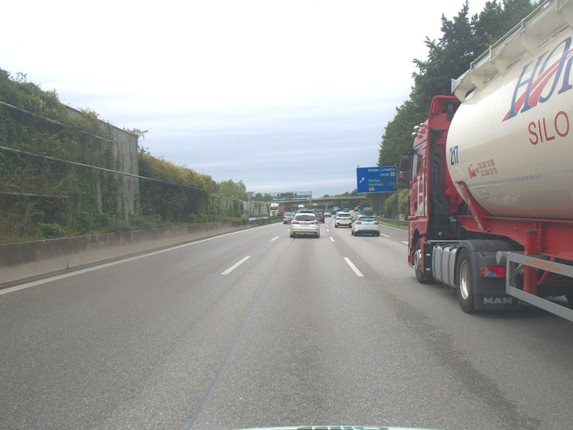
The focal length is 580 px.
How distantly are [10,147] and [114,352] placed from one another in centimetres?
947

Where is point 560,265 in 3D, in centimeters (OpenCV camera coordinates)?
(276, 49, 572)

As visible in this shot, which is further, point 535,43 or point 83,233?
point 83,233

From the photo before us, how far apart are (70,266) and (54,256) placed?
0.62 m

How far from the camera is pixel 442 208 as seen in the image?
10955mm

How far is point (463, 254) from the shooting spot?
9483mm

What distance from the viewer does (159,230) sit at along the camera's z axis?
983 inches

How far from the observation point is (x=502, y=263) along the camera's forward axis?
7.59 meters

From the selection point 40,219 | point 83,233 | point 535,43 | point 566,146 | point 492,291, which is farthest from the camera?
point 83,233

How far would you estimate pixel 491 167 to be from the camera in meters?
8.13

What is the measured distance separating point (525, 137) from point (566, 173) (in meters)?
0.86

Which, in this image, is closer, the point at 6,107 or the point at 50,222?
the point at 6,107

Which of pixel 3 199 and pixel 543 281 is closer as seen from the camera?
pixel 543 281

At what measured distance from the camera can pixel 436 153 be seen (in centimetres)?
1147

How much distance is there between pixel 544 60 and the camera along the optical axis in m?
6.36

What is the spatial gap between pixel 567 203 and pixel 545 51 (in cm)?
180

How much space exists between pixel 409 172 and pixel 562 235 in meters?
6.60

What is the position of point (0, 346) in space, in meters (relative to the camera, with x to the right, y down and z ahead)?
(-3.27, 1.43, 6.79)

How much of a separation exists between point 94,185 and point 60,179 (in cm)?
269

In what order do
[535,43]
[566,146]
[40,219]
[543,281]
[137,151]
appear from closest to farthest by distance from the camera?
[566,146]
[543,281]
[535,43]
[40,219]
[137,151]

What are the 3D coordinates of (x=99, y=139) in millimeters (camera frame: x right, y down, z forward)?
(-6457, -2468, 20238)

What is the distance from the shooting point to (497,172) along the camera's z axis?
7.91 meters

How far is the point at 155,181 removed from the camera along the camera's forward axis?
27347 millimetres
